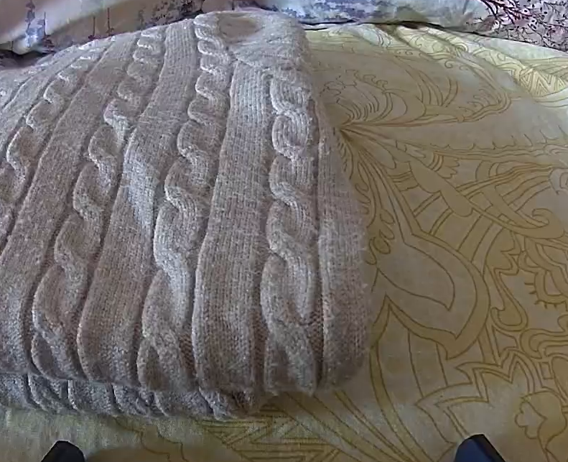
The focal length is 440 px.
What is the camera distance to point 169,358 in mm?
88

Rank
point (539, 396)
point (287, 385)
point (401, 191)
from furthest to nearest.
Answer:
1. point (401, 191)
2. point (539, 396)
3. point (287, 385)

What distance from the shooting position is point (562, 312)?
0.141 metres

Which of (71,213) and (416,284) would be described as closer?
(71,213)

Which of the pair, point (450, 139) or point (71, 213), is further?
point (450, 139)

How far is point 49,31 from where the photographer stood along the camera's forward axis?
0.272 meters

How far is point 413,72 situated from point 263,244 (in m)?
0.216

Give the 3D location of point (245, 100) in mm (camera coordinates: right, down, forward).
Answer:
(-13, -45, 147)

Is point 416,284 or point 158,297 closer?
point 158,297

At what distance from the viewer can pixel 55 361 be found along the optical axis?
89mm

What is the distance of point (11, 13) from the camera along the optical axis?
252 mm

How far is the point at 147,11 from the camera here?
29.1 centimetres

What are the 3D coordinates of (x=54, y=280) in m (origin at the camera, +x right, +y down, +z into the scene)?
(-0.056, 0.010, 0.096)

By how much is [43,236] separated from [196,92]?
0.252 ft

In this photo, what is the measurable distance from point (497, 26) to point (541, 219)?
8.43 inches

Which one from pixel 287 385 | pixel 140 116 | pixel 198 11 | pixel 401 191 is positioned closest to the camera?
pixel 287 385

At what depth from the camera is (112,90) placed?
152mm

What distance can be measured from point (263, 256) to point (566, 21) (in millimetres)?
345

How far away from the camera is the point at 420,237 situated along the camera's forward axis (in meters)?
0.162

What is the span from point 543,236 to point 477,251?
0.039 m

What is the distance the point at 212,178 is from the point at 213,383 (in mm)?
55

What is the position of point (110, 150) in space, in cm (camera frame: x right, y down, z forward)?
(-5.2, -2.6, 12.7)

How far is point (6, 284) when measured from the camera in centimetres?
9.4
